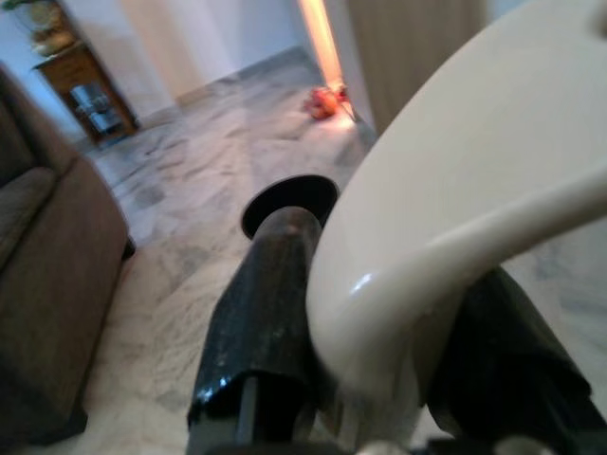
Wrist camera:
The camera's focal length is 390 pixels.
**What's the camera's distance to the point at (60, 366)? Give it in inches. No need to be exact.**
Estimated at 38 in.

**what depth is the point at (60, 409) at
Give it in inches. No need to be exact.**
Around 37 in.

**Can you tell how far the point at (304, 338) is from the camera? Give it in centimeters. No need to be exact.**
Estimated at 6 cm.

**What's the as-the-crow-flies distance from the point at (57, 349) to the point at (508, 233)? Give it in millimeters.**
Close to 1167 mm.

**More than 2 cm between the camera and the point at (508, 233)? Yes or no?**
yes

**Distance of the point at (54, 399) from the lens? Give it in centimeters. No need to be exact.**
Estimated at 93 cm.

